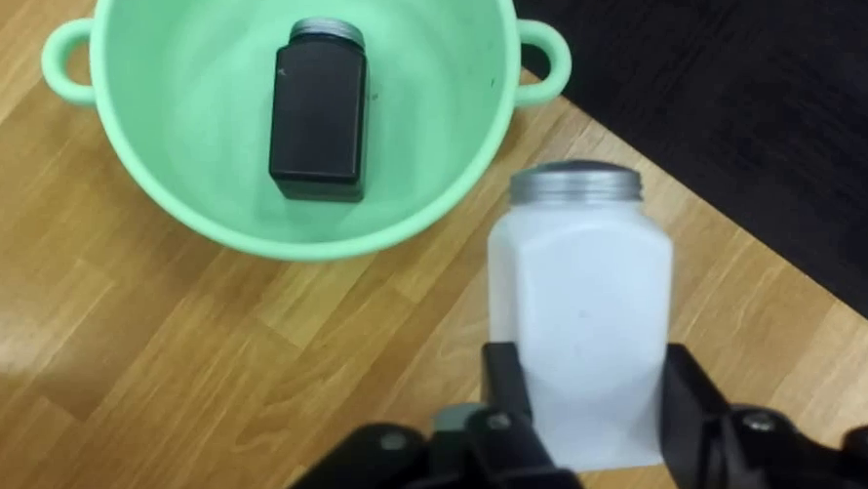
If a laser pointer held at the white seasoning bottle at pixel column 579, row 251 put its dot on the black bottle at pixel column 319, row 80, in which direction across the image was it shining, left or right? left
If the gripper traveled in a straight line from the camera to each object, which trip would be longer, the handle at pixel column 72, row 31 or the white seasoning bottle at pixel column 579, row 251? the handle
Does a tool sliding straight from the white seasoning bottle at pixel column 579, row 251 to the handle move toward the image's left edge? yes
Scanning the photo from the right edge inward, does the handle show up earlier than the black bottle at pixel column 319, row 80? no
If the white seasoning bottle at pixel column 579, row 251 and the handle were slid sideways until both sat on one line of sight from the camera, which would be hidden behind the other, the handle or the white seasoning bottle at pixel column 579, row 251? the handle
